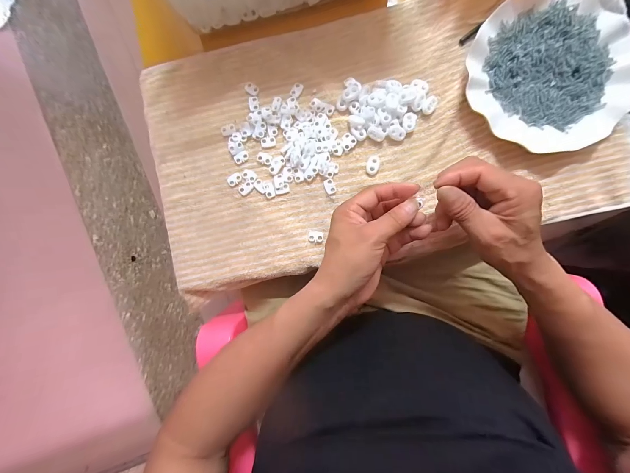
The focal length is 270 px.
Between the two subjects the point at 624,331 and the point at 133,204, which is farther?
the point at 133,204

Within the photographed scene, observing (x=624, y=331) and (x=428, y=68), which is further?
(x=428, y=68)

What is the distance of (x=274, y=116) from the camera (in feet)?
1.108

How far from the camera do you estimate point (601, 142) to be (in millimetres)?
320

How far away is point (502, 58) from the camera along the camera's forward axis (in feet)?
1.034

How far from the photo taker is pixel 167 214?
35.1 centimetres

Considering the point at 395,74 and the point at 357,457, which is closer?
the point at 357,457

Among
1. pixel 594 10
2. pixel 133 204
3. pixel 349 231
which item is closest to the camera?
pixel 349 231

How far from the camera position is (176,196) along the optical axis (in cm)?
34.5

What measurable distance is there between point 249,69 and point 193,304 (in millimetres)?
312

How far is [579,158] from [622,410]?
0.890 feet

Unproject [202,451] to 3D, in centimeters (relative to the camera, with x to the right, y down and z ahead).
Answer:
(-10.4, 19.8, 24.9)

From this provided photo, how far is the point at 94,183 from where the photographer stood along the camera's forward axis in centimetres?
87.5

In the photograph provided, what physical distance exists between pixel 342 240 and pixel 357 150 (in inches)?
5.58

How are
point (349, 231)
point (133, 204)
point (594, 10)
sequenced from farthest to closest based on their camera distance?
point (133, 204), point (594, 10), point (349, 231)

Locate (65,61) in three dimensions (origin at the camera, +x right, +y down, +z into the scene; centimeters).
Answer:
(-84.3, -59.1, 91.1)

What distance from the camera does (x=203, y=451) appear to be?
249mm

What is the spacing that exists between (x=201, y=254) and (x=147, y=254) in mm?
656

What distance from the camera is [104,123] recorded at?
90.5 centimetres

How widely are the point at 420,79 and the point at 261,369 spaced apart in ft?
1.249

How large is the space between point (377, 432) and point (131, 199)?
945 millimetres

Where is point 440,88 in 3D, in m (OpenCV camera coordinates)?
(0.156, -0.184, 0.334)

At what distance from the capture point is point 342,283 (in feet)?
0.817
